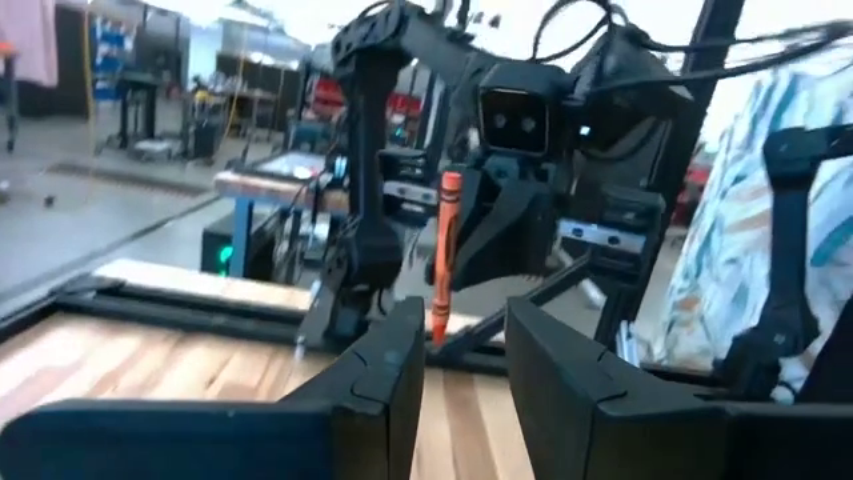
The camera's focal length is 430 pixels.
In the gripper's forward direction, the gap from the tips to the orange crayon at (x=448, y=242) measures 10.7 cm.
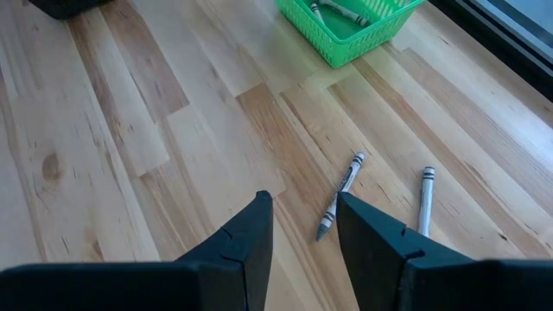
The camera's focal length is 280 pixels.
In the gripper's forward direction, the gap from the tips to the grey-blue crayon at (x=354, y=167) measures 14.7 cm.
